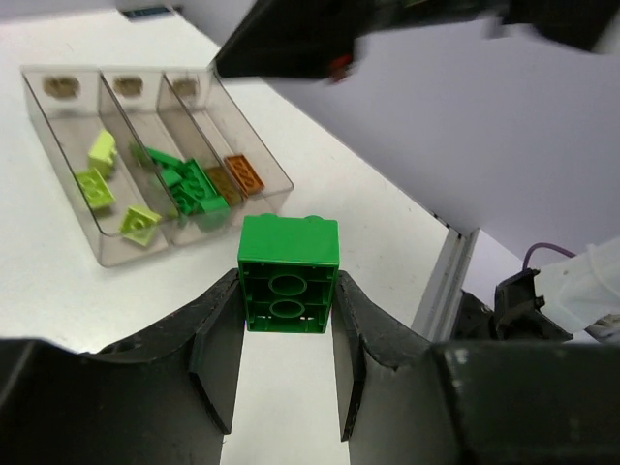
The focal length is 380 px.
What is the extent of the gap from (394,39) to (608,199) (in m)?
0.435

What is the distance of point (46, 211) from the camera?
393mm

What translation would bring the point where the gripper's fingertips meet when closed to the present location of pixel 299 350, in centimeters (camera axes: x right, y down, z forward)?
(0.2, 11.2, 27.9)

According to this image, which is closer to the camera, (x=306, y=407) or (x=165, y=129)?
(x=306, y=407)

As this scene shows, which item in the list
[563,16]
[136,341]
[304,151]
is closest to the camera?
[136,341]

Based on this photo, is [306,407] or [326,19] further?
[306,407]

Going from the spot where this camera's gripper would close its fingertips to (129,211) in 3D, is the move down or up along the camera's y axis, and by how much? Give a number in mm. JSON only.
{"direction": "up", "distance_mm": 42}

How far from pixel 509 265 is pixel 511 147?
0.220 m

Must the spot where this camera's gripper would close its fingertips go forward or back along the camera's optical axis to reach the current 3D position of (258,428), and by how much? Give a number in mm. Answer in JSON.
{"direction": "forward", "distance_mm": 212}

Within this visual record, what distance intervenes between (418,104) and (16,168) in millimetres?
593

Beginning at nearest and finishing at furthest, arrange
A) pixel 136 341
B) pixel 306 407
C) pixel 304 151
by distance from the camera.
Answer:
pixel 136 341 → pixel 306 407 → pixel 304 151

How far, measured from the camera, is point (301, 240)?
12.1 centimetres

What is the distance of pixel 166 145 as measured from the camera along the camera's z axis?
51.6 cm

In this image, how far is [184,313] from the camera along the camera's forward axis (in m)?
0.099

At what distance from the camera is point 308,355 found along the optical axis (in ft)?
1.410

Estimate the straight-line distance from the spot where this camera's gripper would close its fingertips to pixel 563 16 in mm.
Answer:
244

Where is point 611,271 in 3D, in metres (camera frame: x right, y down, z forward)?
(0.301, 0.035, 0.366)

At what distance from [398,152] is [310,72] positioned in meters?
0.484

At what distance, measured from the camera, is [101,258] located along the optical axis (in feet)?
1.230

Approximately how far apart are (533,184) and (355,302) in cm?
67.2

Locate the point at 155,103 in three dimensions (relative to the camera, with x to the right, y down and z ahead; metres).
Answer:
(-0.209, -0.189, 0.536)

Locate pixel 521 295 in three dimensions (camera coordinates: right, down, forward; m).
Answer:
(0.256, 0.070, 0.441)

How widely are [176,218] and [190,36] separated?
1.553 ft

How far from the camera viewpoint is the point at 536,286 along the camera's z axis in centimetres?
43.1

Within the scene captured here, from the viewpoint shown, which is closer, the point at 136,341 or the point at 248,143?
the point at 136,341

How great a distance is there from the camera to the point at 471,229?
2.435 ft

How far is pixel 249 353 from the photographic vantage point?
0.401 meters
